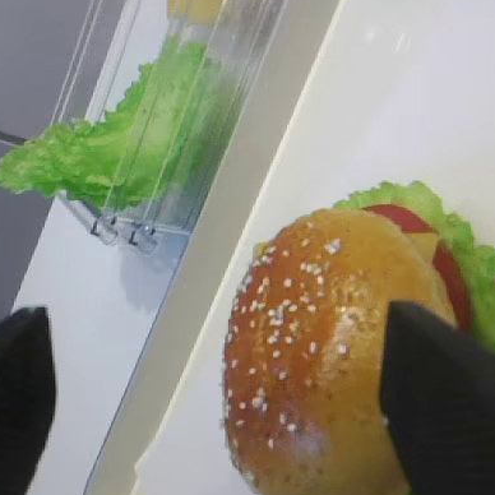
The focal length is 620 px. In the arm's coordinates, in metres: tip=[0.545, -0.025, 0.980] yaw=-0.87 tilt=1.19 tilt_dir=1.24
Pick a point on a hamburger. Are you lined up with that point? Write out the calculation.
Hamburger: pixel (361, 387)
Where the gripper would land if lowered vertically: (380, 415)
Offset right in the image: about -0.002 m
Offset up in the image: about 0.007 m
Image right, in the arm's axes = (cos(yaw), sin(yaw)) = (cos(-0.87), sin(-0.87)) = (0.645, -0.764)
Image up, in the arm's axes = (-sin(yaw), cos(yaw)) = (0.764, 0.645)
Move = offset right * image right + offset up * image up = -0.002 * (0.645, -0.764) + 0.007 * (0.764, 0.645) = (0.004, 0.006) m
Target = tip + move = (0.545, -0.025) + (0.004, 0.006) = (0.549, -0.019) m
Distance to move = sqrt(0.004^2 + 0.006^2) = 0.007 m
Lined up (within 0.02 m)? 0.007 < 0.02, so yes
